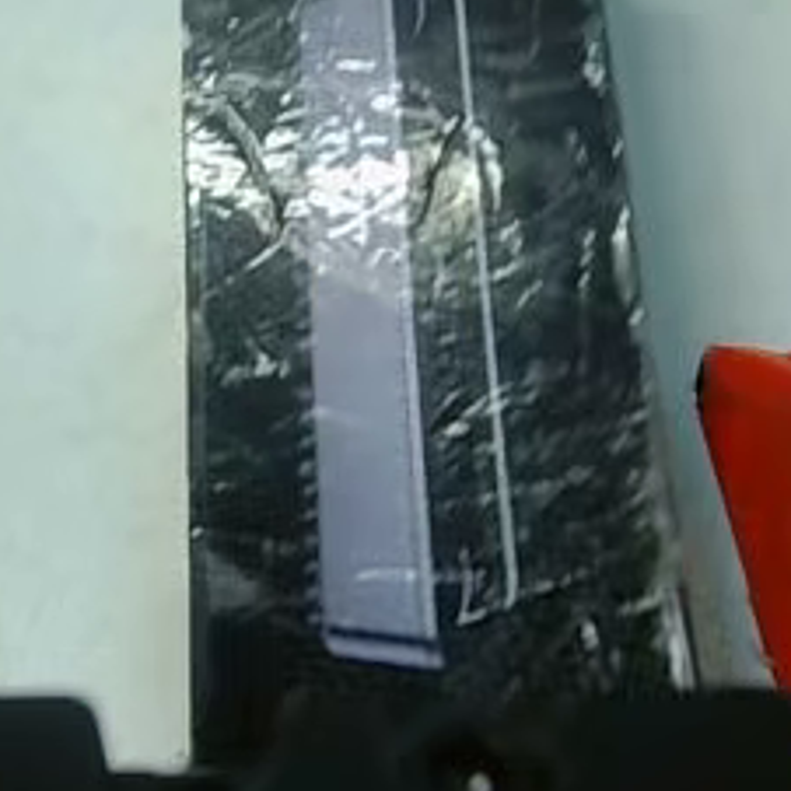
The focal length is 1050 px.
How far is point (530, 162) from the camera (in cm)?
12.9
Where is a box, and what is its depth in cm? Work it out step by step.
Pixel: (432, 488)
Opposite edges: (189, 322), (633, 262)
Span in pixels = √((633 − 189)² + (322 − 262)²) = 448 px
Physical span ≈ 5.6 cm
Distance from the camera = focal length × physical span ÷ span in pixels = 1050 × 5.6 ÷ 448 = 13.1 cm
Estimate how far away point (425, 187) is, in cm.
13.2
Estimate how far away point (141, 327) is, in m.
0.160
